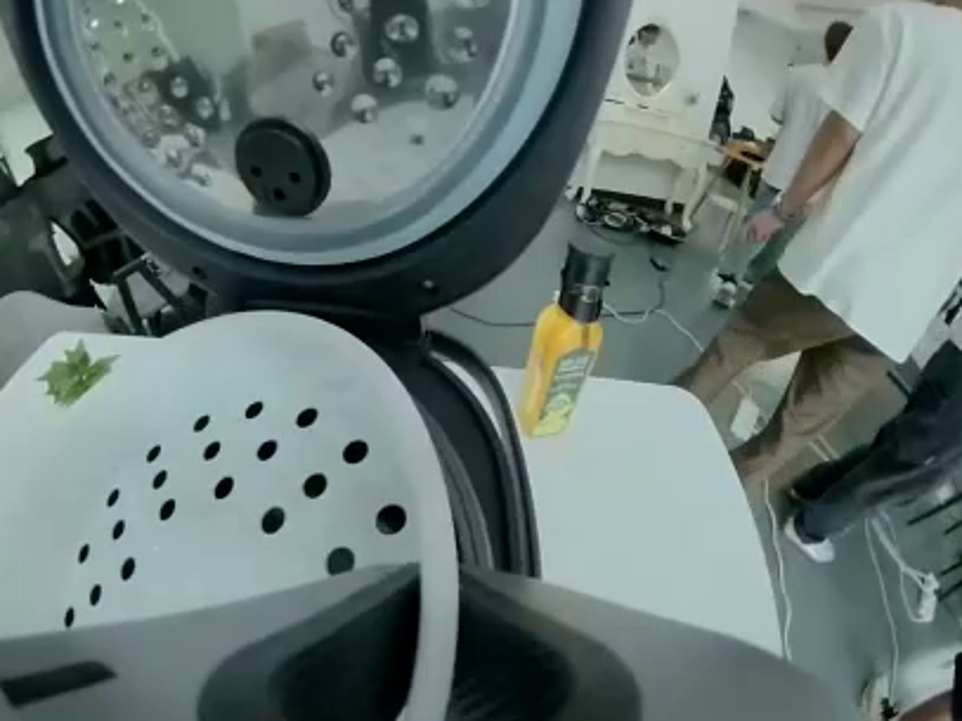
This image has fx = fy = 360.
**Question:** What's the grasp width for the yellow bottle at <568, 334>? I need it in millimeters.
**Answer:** 54 millimeters, roughly.

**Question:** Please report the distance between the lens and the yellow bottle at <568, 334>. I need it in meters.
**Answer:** Around 0.273 meters.

